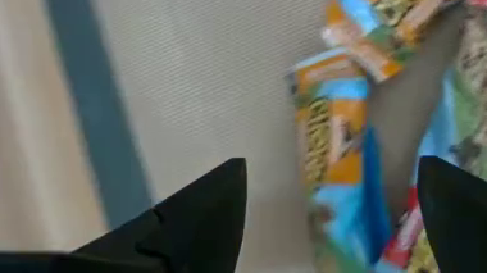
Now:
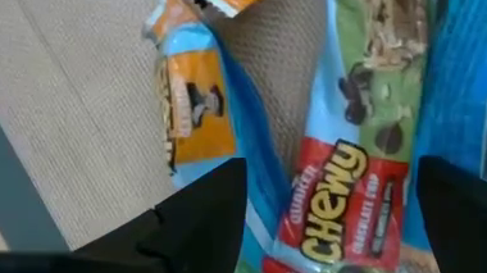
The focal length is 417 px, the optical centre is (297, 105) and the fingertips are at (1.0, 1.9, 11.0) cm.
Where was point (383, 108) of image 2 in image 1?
out of view
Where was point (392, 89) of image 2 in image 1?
out of view
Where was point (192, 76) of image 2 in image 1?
[349, 117]
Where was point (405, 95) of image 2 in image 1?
out of view
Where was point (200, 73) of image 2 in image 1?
[355, 117]
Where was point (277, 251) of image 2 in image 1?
[378, 272]
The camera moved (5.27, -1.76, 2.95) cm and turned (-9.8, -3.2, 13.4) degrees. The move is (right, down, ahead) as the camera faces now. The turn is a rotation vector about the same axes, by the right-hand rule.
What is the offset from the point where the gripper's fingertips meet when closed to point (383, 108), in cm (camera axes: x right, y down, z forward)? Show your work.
In image 1: out of view, so can't triangulate
Depth by eye ≈ 11.1 cm
Right of the camera = (x - centre x) · depth / focal length = (383 - 297) · 11.1 / 417 = 2.3 cm
Down from the camera = (y - centre y) · depth / focal length = (108 - 105) · 11.1 / 417 = 0.1 cm
From the fingertips = (right, down, depth) - fingertips = (2.3, 0.1, 11.1) - (1.0, 1.9, 11.0) = (1.3, -1.8, 0.1) cm
Between the fingers? maybe
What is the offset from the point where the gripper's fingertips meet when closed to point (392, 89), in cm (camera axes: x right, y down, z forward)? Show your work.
In image 1: out of view, so can't triangulate
Depth by eye ≈ 11.1 cm
Right of the camera = (x - centre x) · depth / focal length = (392 - 297) · 11.1 / 417 = 2.5 cm
Down from the camera = (y - centre y) · depth / focal length = (89 - 105) · 11.1 / 417 = -0.4 cm
From the fingertips = (right, down, depth) - fingertips = (2.5, -0.4, 11.1) - (1.0, 1.9, 11.0) = (1.5, -2.3, 0.1) cm
Between the fingers? no
